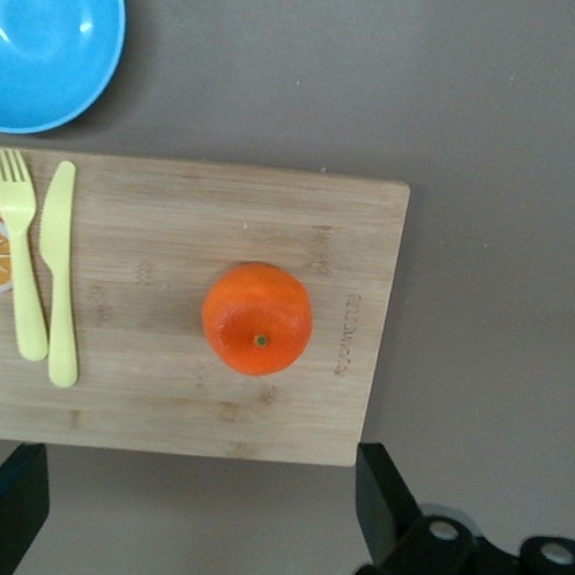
The way the blue bowl at pixel 3,15 must go, vertically in the frame, to land at the orange at pixel 257,319 is down.
Horizontally, the gripper falls on this side of the orange at pixel 257,319 in the photo: left
In this photo, the way the orange at pixel 257,319 must go, left or right, to reach the blue bowl at pixel 3,15 is left.
With respect to the blue bowl at pixel 3,15, the cutting board at pixel 161,224 is positioned to the right in the frame.
The way the cutting board at pixel 161,224 must go, vertically in the frame, to land at the blue bowl at pixel 3,15 is up.
